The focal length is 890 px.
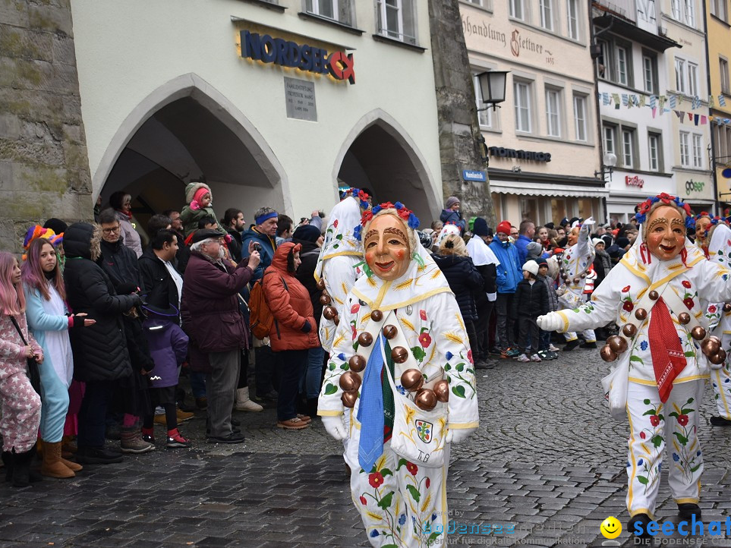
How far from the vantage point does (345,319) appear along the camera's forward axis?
180 inches

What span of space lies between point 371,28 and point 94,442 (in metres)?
10.1

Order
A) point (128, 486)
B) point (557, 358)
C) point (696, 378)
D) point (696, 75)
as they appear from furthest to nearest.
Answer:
point (696, 75), point (557, 358), point (128, 486), point (696, 378)

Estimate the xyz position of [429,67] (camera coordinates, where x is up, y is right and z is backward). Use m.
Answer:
(3.86, 1.19, -16.64)

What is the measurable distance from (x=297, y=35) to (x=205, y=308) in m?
7.11

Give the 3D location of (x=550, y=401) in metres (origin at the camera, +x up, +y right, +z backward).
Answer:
(-1.30, 1.88, -9.04)

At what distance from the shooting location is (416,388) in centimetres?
423

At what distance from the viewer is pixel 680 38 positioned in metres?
33.3

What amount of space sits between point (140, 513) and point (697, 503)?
11.2 ft

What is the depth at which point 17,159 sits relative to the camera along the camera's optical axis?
935cm

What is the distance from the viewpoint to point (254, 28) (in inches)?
511

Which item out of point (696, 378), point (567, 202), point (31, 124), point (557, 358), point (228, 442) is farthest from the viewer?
point (567, 202)

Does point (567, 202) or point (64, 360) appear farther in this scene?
point (567, 202)

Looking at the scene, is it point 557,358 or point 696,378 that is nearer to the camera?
point 696,378

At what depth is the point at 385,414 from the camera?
432 cm

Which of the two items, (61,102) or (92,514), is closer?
(92,514)

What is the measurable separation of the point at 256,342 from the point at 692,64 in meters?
30.0

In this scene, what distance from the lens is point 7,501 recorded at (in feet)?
20.2

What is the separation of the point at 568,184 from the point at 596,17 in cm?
566

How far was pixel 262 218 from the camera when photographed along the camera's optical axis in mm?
9775

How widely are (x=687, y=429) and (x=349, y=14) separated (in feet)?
36.8

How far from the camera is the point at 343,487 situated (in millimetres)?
6188

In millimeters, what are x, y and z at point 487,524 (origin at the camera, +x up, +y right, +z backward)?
(-1458, 712, -5198)
